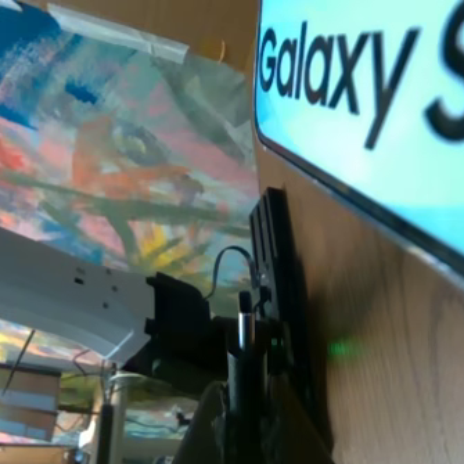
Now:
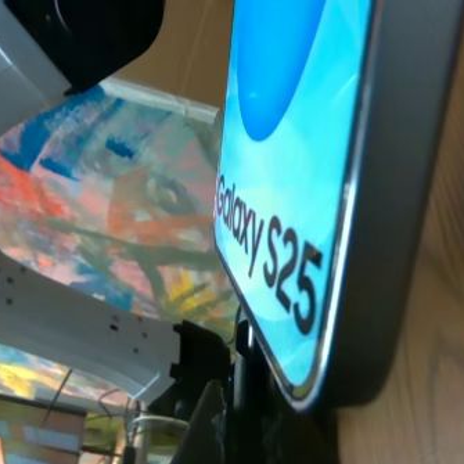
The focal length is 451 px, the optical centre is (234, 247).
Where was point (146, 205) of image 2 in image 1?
[112, 156]
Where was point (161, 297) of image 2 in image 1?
[133, 253]
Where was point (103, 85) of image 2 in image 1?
[57, 17]
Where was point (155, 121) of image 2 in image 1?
[119, 60]
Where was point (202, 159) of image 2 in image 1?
[172, 104]
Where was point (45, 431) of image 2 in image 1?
[19, 393]
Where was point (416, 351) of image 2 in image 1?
[415, 297]
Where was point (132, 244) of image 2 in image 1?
[99, 198]
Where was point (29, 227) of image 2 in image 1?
out of view
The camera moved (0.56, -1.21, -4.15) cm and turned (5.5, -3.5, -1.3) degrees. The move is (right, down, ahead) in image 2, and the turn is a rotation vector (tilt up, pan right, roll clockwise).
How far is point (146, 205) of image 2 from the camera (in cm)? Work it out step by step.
In image 1: (112, 156)
Lens distortion: small
Corrected for the turn = (112, 156) rotated by (-5.5, 3.5, 1.3) degrees = (144, 199)
Disparity in y = 199 - 205 = -6 px, too small to triangulate
Estimated depth: about 108.0 cm
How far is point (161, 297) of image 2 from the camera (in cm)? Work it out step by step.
In image 1: (133, 253)
Lens distortion: small
Corrected for the turn = (133, 253) rotated by (-5.5, 3.5, 1.3) degrees = (161, 294)
Disparity in y = 294 - 297 = -3 px, too small to triangulate
Estimated depth: about 135.0 cm
